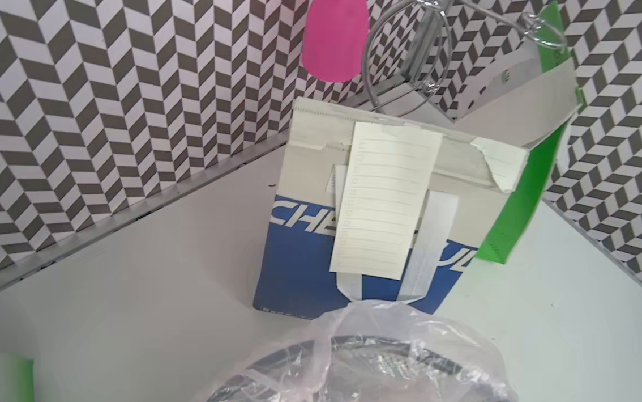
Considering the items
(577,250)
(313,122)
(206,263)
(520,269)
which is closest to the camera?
(313,122)

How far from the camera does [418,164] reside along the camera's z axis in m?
0.318

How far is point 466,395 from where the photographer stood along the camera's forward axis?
0.725 feet

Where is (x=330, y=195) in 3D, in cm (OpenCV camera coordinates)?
(0.7, -0.4, 33.4)

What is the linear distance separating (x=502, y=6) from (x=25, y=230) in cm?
79.5

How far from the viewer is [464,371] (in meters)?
0.214

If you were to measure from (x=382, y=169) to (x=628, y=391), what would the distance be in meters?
0.501

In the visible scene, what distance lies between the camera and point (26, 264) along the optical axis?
0.441 m

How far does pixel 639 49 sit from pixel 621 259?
349 millimetres

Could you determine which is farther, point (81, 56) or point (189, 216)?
point (189, 216)

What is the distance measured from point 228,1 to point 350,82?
0.345 metres

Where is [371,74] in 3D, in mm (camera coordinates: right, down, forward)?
(98, -232, 770)

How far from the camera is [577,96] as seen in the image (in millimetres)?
403

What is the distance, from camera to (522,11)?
67.4 cm

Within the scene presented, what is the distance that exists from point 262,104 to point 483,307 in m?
0.426

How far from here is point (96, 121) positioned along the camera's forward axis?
40.4 cm

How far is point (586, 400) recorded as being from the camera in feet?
1.715

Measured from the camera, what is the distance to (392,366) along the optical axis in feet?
0.713

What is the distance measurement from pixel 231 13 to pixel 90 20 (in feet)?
0.523

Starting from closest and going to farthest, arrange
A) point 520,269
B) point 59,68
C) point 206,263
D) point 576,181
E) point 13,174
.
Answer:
point 59,68 < point 13,174 < point 206,263 < point 520,269 < point 576,181

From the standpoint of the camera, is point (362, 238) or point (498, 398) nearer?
point (498, 398)

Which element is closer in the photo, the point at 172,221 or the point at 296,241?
the point at 296,241

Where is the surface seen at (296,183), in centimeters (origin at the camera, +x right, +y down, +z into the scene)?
(-2.1, -1.3, 32.9)
